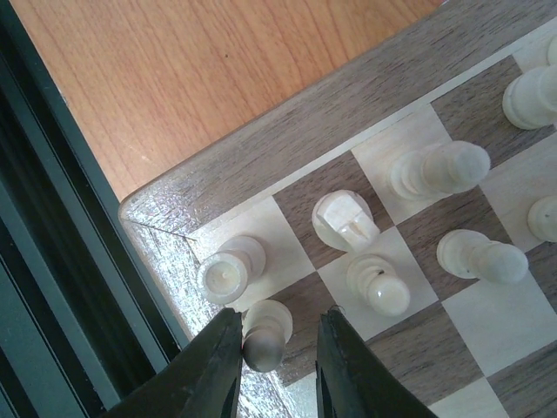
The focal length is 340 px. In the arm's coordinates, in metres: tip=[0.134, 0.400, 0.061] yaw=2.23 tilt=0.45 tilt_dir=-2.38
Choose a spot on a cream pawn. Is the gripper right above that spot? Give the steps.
Cream pawn: pixel (264, 340)
Where the gripper would land: (282, 329)
Offset right in the picture ≈ -0.004 m
Offset up in the picture ≈ 0.000 m
Picture right, in the arm's axes = (cos(yaw), sin(yaw)) = (cos(2.23), sin(2.23)) = (-0.612, 0.790)
Picture up, in the arm's axes = (-sin(yaw), cos(yaw)) = (-0.790, -0.612)
Move = offset right × picture right + offset up × picture up = -0.004 × (-0.612, 0.790) + 0.000 × (-0.790, -0.612) = (0.002, -0.003) m
New position = tip + move = (0.134, 0.400) + (0.002, -0.003) = (0.136, 0.397) m
Distance to move = √(0.002² + (-0.003)²) = 0.004 m
Lined up (within 0.02 m)? 0.004 < 0.02, so yes
